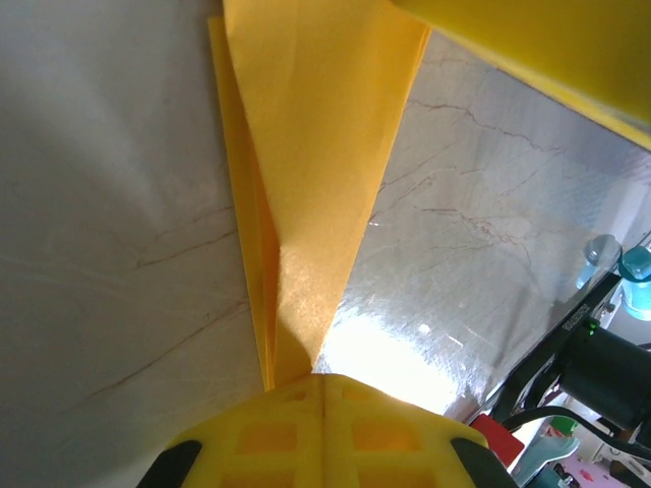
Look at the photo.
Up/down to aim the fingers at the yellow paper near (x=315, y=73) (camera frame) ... up
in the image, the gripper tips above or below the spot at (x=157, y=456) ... above
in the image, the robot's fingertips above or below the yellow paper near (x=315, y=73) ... below
